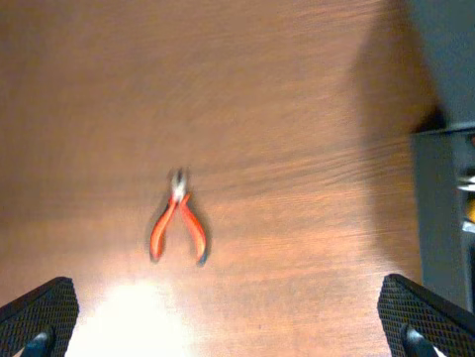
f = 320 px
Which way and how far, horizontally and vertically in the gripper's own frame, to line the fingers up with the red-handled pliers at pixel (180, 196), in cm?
left 6 / down 11
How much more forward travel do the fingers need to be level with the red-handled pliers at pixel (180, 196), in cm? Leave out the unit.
25
